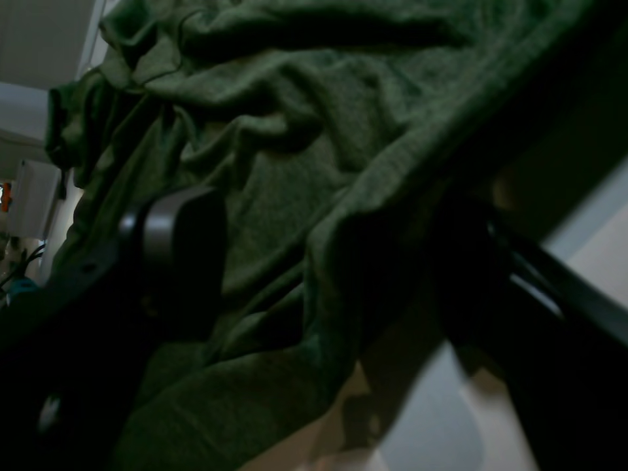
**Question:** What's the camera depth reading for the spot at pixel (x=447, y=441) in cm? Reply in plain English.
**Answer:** Its depth is about 11.0 centimetres.

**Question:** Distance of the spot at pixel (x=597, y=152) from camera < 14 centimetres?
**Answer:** Yes

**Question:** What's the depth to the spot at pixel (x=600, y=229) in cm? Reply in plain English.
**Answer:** Roughly 9.1 centimetres.

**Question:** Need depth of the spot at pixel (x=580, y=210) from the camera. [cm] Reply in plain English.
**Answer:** 9.4 centimetres.

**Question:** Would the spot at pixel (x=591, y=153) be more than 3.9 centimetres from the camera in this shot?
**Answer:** Yes

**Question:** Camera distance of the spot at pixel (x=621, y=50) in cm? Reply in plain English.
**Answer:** Its depth is about 9.1 centimetres.

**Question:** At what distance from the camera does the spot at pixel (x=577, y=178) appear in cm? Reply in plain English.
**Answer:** It's 9.5 centimetres away.

